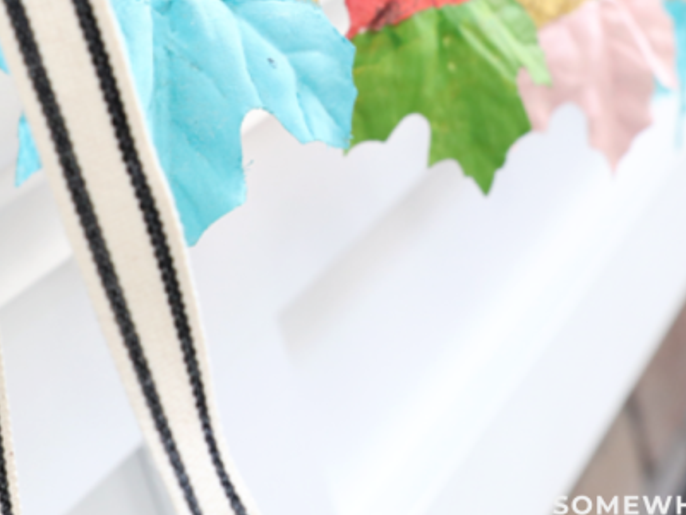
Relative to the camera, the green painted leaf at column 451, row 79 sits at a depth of 724 millimetres.
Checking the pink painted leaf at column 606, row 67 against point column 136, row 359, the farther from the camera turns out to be the pink painted leaf at column 606, row 67.
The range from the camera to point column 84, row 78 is 489 millimetres.
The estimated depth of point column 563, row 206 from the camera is 1065 millimetres.
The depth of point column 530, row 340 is 974 millimetres.
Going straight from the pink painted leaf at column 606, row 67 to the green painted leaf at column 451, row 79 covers 108 millimetres.
